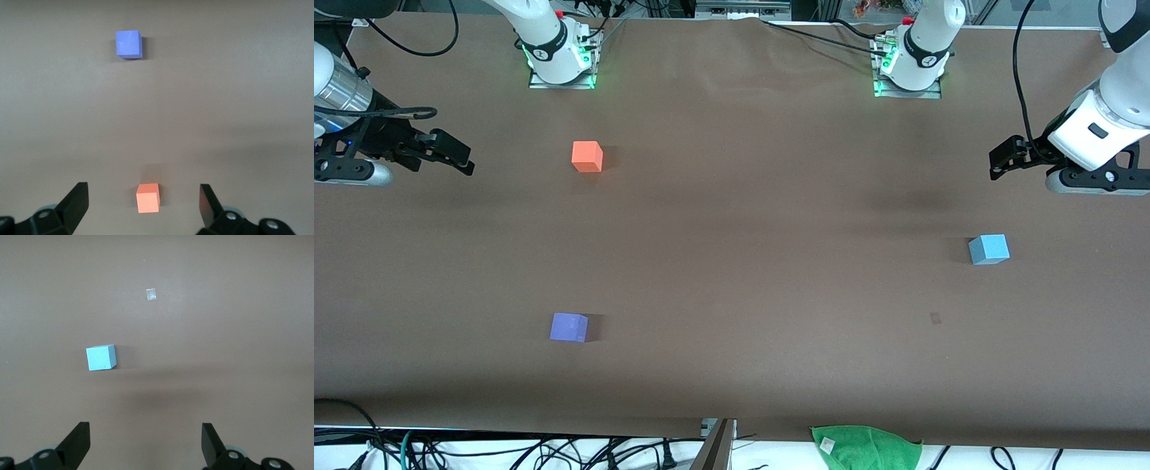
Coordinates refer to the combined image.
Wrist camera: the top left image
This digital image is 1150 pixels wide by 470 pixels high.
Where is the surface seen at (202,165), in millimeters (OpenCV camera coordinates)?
(137, 148, 591)

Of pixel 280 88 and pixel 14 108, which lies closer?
pixel 280 88

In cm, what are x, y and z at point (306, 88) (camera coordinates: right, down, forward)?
(42.4, -8.6, 53.8)

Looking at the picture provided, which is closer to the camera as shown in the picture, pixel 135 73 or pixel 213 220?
pixel 213 220

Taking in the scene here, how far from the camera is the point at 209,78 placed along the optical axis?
0.549m

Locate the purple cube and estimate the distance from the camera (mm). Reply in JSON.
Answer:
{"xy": [128, 44], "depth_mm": 488}

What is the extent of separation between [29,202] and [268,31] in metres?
0.923

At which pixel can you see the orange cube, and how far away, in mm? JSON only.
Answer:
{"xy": [148, 198], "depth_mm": 555}

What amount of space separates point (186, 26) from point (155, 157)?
39.7 cm

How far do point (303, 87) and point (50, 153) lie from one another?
2.608 feet

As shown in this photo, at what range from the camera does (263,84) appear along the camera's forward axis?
543 millimetres

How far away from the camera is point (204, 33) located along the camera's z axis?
0.530m

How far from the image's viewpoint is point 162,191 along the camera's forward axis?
0.612 metres

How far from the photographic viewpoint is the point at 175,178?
0.602 metres

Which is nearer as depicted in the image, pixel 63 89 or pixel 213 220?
pixel 213 220

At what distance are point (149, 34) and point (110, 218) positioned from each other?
60.2 cm

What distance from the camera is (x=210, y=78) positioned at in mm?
549

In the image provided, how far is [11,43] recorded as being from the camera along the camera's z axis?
564 millimetres

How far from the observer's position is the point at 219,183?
597mm
